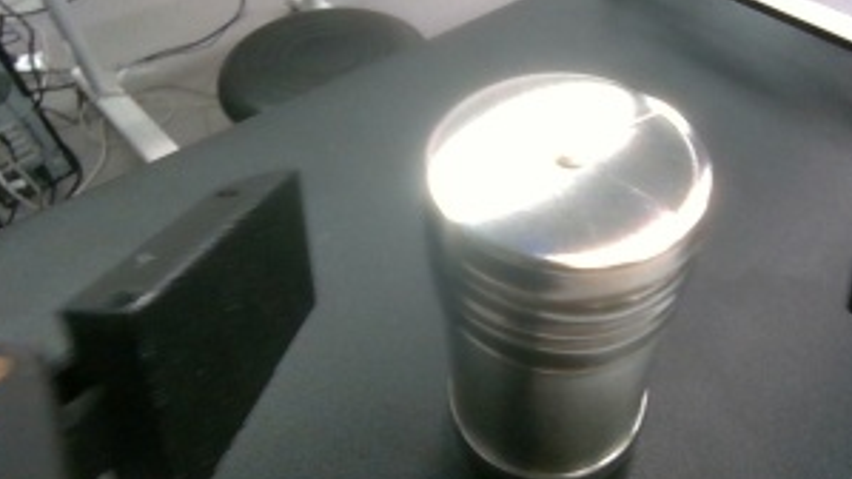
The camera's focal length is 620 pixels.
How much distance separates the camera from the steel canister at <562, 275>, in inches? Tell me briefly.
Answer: The steel canister at <562, 275> sits 2.8 inches from the camera.
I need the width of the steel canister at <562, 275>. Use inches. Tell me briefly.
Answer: For the steel canister at <562, 275>, the width is 1.3 inches.
